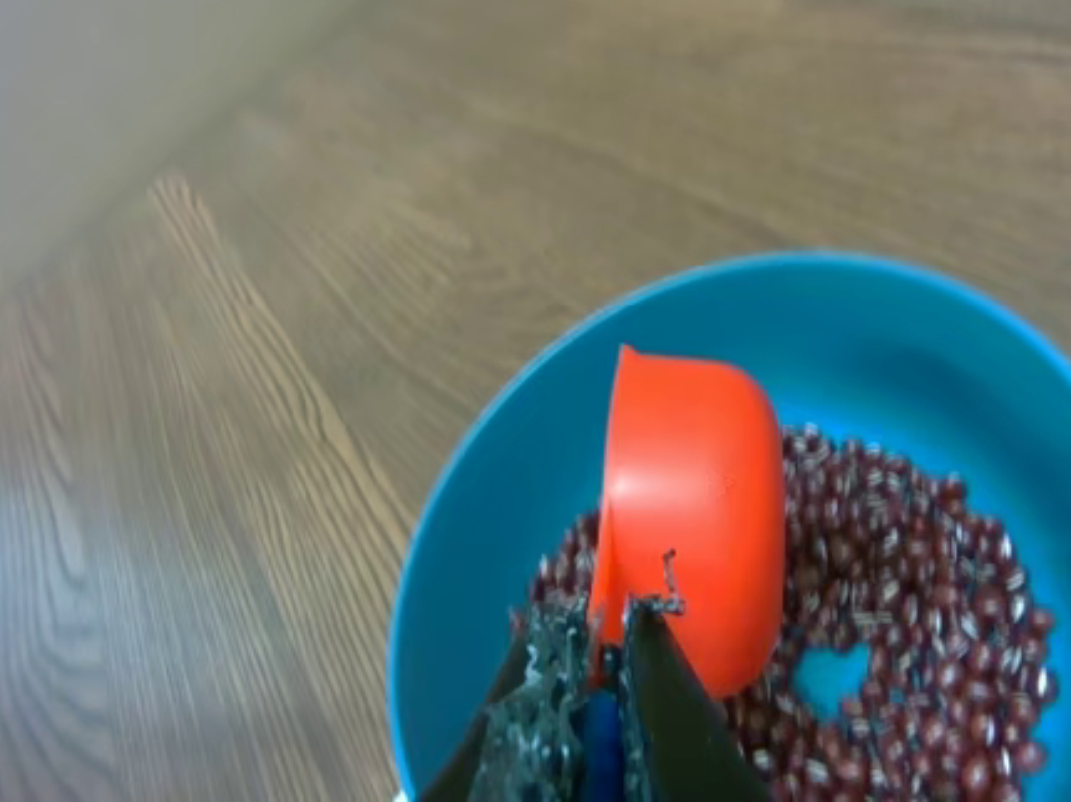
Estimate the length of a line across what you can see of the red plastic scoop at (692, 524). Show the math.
Physical size ≈ 3.0 cm
Endpoints: (601, 515), (784, 534)
Apparent size = √((784 − 601)² + (534 − 515)²) = 184 px
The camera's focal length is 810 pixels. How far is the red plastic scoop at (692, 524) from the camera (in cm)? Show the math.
Depth = focal length × physical size ÷ apparent size = 810 × 3.0 ÷ 184 = 13.2 cm
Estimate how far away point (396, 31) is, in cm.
75.9
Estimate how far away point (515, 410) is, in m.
0.233
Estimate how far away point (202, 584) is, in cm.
39.4
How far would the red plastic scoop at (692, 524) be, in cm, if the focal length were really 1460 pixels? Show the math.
Depth = focal length × physical size ÷ apparent size = 1460 × 3.0 ÷ 184 = 23.8 cm
